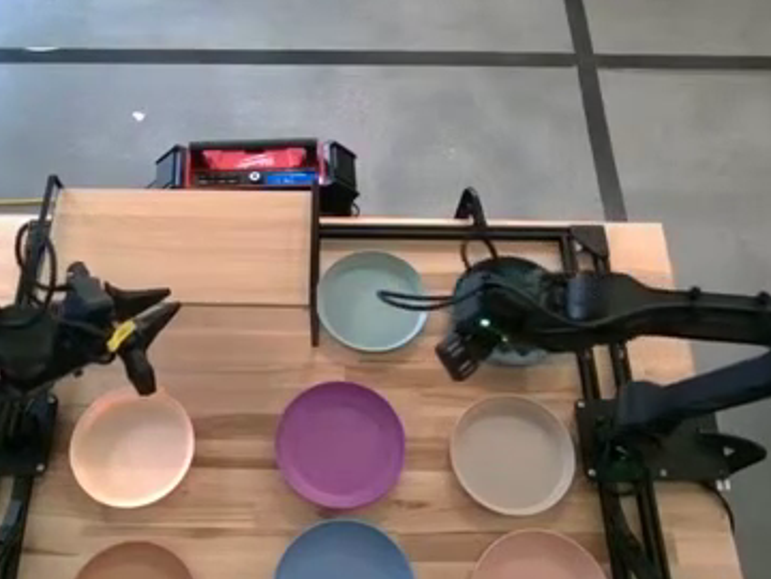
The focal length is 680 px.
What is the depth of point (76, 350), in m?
0.755
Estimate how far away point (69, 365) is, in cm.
76.5
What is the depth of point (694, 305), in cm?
68.2
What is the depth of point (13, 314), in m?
0.685
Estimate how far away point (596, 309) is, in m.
0.693
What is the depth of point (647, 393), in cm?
90.1
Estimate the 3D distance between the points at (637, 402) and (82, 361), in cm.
70.3
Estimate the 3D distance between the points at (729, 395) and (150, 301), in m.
0.692
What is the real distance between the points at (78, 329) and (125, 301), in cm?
8.0
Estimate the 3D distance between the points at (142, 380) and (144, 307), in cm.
12.5
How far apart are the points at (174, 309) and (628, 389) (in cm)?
61.3
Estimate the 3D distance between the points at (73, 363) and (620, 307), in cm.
58.7
